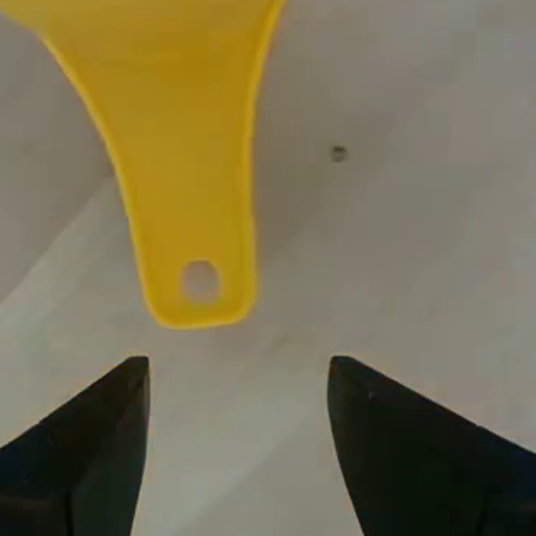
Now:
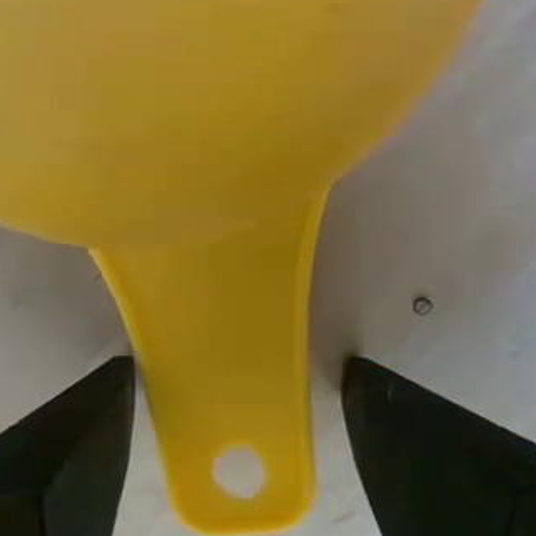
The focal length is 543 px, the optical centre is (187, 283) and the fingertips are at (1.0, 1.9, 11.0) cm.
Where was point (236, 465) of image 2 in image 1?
[196, 273]
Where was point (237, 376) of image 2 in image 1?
[194, 202]
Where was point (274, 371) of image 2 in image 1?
[224, 196]
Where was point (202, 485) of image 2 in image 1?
[170, 287]
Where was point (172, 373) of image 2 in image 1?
[145, 194]
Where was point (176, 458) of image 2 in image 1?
[149, 263]
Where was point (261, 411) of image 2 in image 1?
[213, 230]
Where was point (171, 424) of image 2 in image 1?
[145, 234]
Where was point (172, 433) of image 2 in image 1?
[146, 241]
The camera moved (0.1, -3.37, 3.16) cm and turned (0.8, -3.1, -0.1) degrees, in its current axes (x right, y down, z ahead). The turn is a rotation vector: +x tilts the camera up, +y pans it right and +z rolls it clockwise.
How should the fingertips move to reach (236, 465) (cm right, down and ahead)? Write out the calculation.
Match in image 1: (196, 273)
Lens distortion: small
Corrected for the turn = (196, 273) rotated by (-0.8, 3.1, 0.1) degrees = (225, 281)
Disparity in y = 281 - 465 = -184 px
Pixels from centre = 281 - 283 = -2 px
Depth = (focal length × move down - pixels from centre × move ahead) / disparity = (543 × (-3.37) - (-2) × 3.16) / (-184) = (-1829.91 - (-6.32)) / (-184) = -1823.59 / (-184) = 9.9 cm
Right of the camera = (x - centre x) × depth / focal length = (236 - 187) × 9.9 / 543 = 0.9 cm
Down from the camera = (y - centre y) × depth / focal length = (465 - 283) × 9.9 / 543 = 3.3 cm
From the fingertips = (right, down, depth) - fingertips = (0.9, 3.3, 9.9) - (1.0, 1.9, 11.0) = (-0.1, 1.4, -1.1) cm
Between the fingers? yes
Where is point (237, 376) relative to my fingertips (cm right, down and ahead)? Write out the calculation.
Match in image 1: (194, 202)
Lens distortion: small
Corrected for the turn = (194, 202) rotated by (-0.8, 3.1, 0.1) degrees = (224, 210)
Disparity in y = 210 - 376 = -166 px
Pixels from centre = 210 - 283 = -73 px
Depth = (focal length × move down - pixels from centre × move ahead) / disparity = (543 × (-3.37) - (-73) × 3.16) / (-166) = (-1829.91 - (-230.68)) / (-166) = -1599.23 / (-166) = 9.6 cm
Right of the camera = (x - centre x) × depth / focal length = (237 - 187) × 9.6 / 543 = 0.9 cm
Down from the camera = (y - centre y) × depth / focal length = (376 - 283) × 9.6 / 543 = 1.6 cm
From the fingertips = (right, down, depth) - fingertips = (0.9, 1.6, 9.6) - (1.0, 1.9, 11.0) = (-0.1, -0.3, -1.4) cm
Between the fingers? yes
